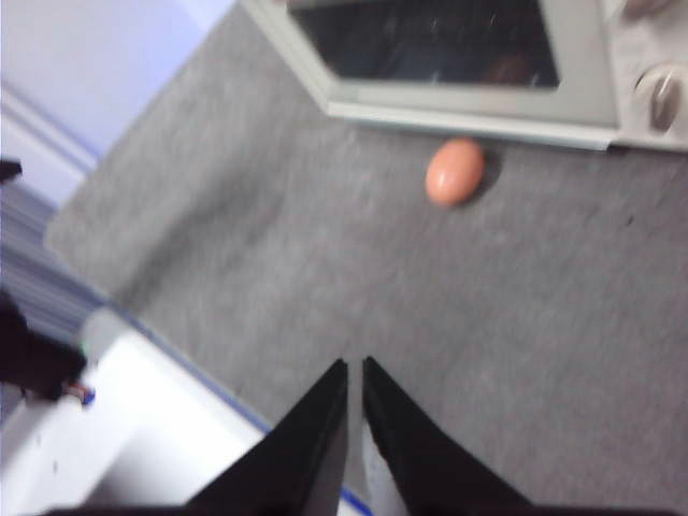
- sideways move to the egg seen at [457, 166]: 83 mm to the right
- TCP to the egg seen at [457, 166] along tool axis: 282 mm
